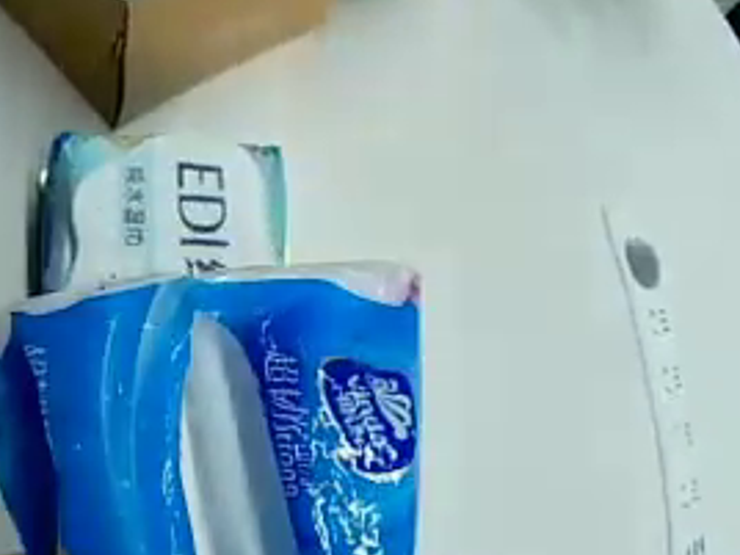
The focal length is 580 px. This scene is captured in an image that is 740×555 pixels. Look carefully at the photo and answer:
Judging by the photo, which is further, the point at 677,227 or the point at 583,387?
the point at 677,227

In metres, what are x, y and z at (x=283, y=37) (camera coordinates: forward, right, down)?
(0.320, -0.045, -0.141)

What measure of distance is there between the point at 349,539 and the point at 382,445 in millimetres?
16

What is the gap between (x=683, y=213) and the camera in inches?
18.37

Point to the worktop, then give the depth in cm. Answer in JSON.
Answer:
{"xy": [501, 136], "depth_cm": 38.3}

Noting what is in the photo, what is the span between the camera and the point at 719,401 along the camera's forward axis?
0.41 meters

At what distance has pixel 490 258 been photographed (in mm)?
337

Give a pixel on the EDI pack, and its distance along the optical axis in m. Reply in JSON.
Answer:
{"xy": [158, 211], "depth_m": 0.189}

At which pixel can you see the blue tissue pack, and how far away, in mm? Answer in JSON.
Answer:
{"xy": [222, 553], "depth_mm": 77}

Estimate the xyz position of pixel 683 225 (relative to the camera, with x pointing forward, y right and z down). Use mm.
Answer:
(460, 279, -46)

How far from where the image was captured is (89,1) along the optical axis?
20.4 cm

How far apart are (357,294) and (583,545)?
0.918ft

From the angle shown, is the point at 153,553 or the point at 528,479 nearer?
the point at 153,553

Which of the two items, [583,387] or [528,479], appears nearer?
[528,479]

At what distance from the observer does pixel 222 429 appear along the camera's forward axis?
0.08m

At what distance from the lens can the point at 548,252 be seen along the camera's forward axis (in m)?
0.36

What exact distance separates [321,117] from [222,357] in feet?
0.83

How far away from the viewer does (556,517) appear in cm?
29.8

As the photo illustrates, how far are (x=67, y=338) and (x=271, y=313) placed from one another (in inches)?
1.33

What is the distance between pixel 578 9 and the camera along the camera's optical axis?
0.53 metres
